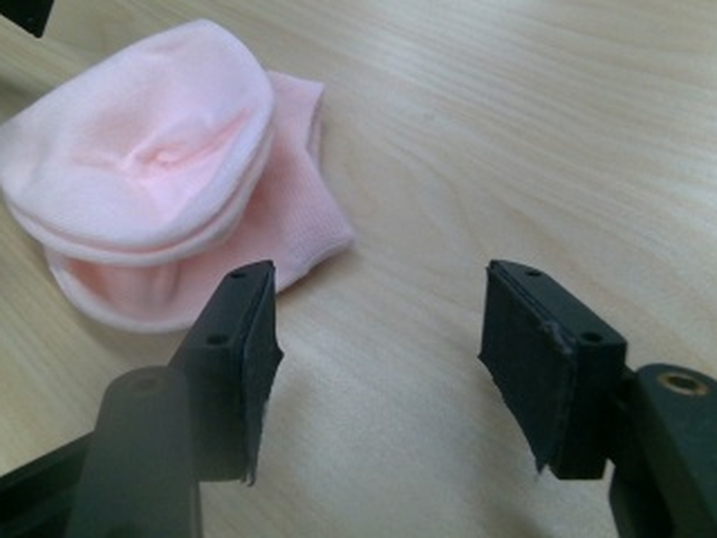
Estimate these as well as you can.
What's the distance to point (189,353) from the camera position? 68 millimeters
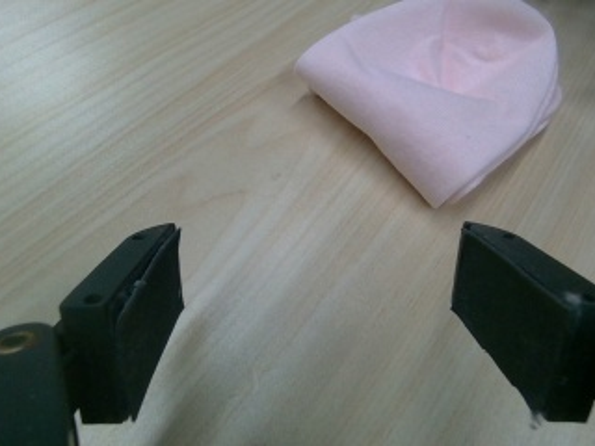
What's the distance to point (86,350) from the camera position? 63 millimeters
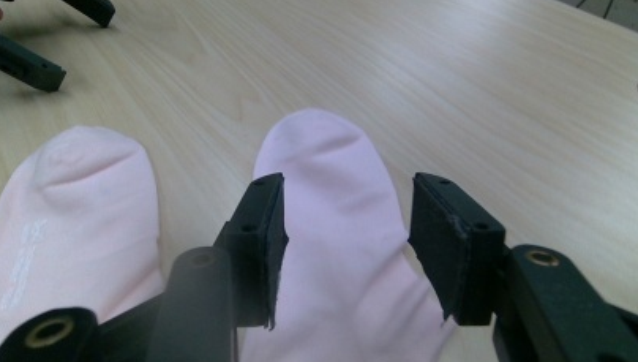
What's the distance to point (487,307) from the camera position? 76 millimeters
